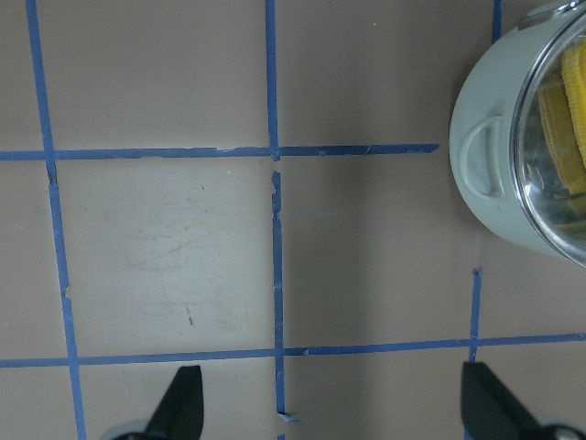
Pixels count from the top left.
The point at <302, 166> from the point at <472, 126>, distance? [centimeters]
around 17.5cm
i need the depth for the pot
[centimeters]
around 38.1cm
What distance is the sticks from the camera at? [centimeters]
not found
